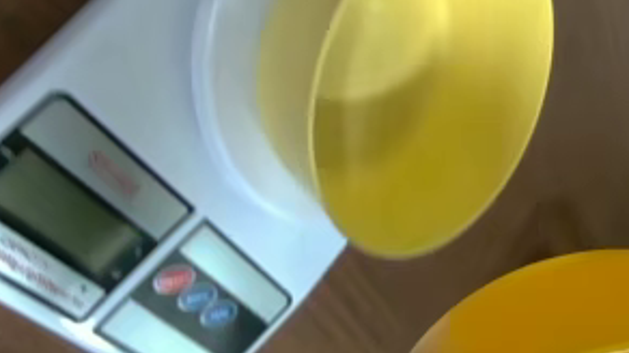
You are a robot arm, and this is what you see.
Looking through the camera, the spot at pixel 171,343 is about 28.1 centimeters away.
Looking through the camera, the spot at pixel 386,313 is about 39.6 centimeters away.
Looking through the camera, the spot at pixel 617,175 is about 54.6 centimeters away.
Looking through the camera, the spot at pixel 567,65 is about 44.1 centimeters away.
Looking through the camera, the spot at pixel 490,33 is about 26.9 centimeters away.
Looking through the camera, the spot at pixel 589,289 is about 8.7 centimeters away.
